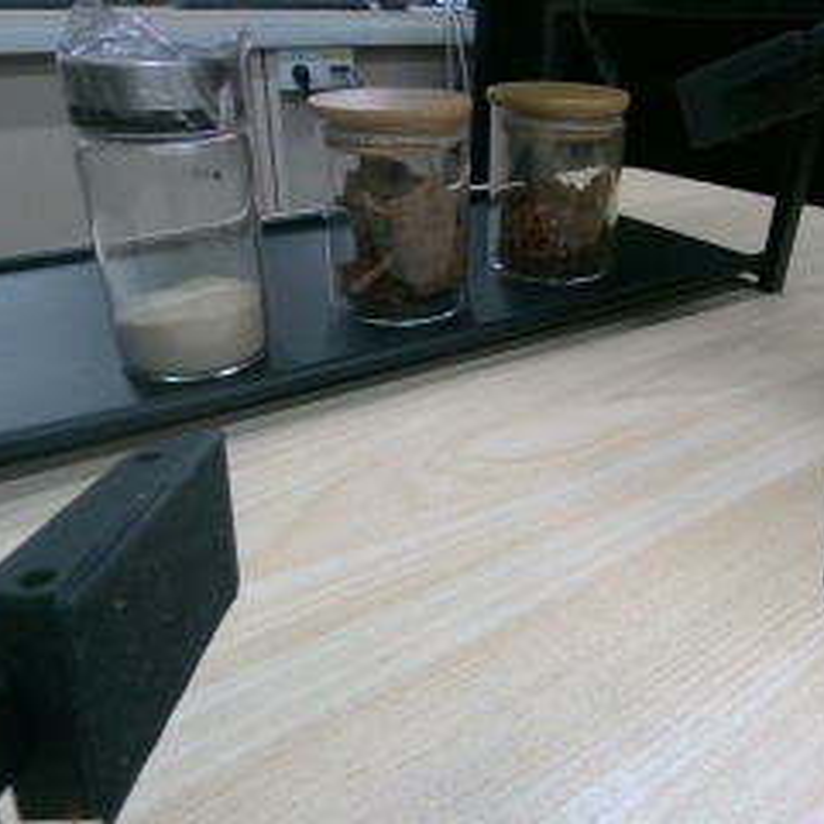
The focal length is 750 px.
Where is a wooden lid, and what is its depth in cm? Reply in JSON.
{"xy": [365, 111], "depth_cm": 27.8}
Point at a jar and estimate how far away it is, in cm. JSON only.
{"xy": [557, 128], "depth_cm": 33.2}
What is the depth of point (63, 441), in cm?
23.1
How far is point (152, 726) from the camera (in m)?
0.080
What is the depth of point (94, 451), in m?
0.246
